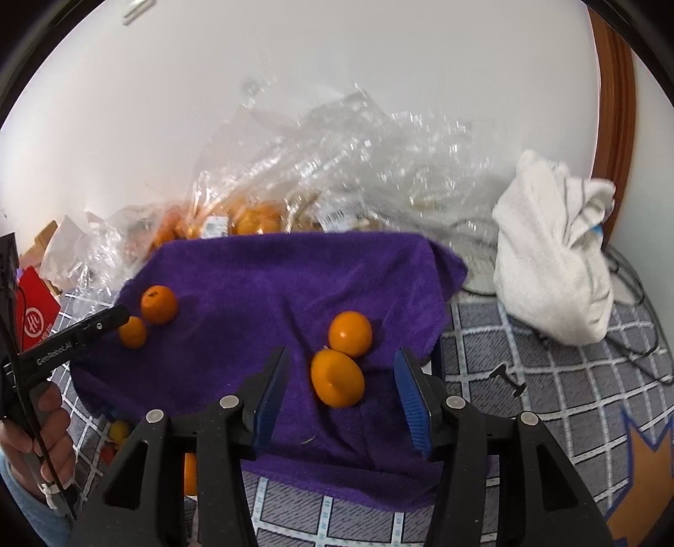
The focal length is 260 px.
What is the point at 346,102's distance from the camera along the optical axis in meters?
0.29

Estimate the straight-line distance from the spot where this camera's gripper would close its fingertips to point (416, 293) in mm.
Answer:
91

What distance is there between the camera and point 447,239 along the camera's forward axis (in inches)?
10.79

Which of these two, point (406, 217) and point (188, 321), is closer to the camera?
point (188, 321)

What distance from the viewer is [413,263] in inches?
8.61

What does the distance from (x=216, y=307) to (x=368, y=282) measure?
0.15 m

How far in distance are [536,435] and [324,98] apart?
39.4 centimetres

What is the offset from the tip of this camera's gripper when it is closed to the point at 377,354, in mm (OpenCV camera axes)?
(23, 10, 45)

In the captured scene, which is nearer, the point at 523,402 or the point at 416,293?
the point at 523,402

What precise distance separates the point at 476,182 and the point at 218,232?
340 millimetres

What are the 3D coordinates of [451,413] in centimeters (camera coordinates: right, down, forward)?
(3.3, 3.8, 6.6)

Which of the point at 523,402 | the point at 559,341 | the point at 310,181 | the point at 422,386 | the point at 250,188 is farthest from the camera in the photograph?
the point at 250,188

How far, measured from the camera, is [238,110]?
29.7cm

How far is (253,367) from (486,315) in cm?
19.3

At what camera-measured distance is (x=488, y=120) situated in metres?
0.27

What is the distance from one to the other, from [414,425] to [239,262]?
25.1 cm

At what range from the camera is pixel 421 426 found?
0.07 meters

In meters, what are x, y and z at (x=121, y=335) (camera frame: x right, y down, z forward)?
(-0.223, 0.049, 0.188)

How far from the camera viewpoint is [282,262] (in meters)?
0.26

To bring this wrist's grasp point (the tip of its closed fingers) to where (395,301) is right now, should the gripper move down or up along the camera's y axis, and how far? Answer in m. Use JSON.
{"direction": "up", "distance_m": 0.024}

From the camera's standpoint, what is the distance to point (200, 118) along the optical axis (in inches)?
12.14

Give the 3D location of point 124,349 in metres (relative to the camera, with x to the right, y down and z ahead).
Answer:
(-0.229, 0.066, 0.195)

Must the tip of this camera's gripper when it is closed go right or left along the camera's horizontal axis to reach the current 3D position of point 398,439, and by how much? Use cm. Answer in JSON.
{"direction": "right", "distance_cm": 3.1}

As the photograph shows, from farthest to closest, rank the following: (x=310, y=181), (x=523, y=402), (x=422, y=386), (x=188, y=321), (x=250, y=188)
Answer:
1. (x=250, y=188)
2. (x=310, y=181)
3. (x=188, y=321)
4. (x=523, y=402)
5. (x=422, y=386)

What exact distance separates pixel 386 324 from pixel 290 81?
13.47 inches

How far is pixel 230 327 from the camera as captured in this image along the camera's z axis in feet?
0.71

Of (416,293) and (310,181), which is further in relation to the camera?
(310,181)
